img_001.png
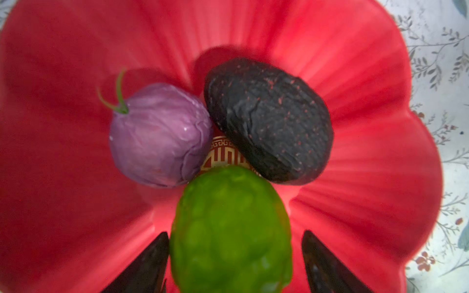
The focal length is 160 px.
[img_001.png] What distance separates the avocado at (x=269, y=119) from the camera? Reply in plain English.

Depth: 84 millimetres.

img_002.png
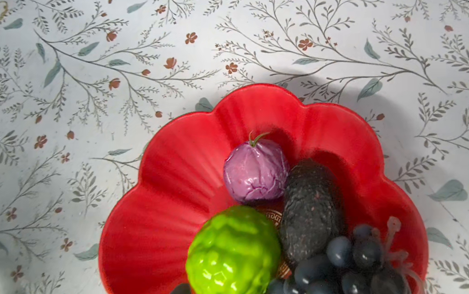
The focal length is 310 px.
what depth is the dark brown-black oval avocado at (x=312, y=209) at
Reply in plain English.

The camera is 233 millimetres from the dark brown-black oval avocado at (x=312, y=209).

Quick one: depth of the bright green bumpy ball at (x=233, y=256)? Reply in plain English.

The bright green bumpy ball at (x=233, y=256) sits about 226 millimetres away.

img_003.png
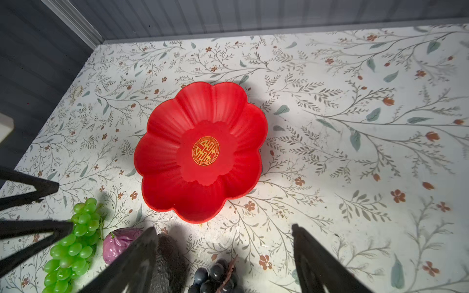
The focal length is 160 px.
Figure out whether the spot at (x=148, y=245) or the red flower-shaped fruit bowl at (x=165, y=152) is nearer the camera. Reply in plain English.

The closer one is the spot at (x=148, y=245).

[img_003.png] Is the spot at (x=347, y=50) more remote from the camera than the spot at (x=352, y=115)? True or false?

True

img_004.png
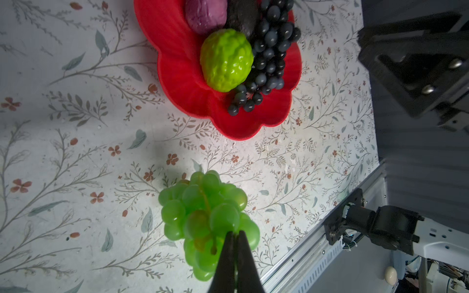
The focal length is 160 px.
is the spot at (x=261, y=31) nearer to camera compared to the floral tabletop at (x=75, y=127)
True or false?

False

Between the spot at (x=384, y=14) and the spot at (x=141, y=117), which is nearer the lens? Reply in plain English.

Going with the spot at (x=141, y=117).

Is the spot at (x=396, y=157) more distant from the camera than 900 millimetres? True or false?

False

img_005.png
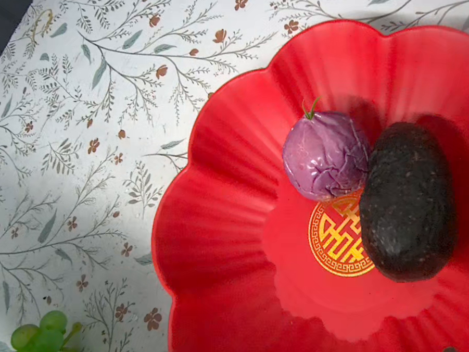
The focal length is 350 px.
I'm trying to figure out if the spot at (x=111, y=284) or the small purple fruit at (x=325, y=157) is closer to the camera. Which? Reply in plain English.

The small purple fruit at (x=325, y=157) is nearer the lens.

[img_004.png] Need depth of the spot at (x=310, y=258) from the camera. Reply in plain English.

Roughly 406 millimetres.

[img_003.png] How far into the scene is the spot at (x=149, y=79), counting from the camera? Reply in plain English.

Estimated at 475 millimetres.

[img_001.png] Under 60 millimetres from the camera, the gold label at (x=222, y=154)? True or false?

False

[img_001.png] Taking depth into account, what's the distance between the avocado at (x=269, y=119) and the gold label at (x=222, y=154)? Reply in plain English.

It comes to 59 millimetres.

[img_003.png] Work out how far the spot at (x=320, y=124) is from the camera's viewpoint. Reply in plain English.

Somewhere near 298 millimetres.

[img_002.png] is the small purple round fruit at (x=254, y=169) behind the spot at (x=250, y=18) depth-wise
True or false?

False

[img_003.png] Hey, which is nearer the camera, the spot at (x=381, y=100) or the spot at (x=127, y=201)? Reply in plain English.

Closer: the spot at (x=381, y=100)

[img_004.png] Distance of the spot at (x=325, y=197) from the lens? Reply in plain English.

It's about 430 millimetres away.

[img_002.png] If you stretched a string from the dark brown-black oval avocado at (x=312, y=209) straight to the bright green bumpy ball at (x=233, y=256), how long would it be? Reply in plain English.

About 66 millimetres.

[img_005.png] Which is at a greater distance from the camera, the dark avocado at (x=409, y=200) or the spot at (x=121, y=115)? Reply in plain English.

Looks like the spot at (x=121, y=115).

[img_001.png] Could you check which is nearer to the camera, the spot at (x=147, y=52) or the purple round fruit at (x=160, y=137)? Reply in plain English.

Closer: the purple round fruit at (x=160, y=137)

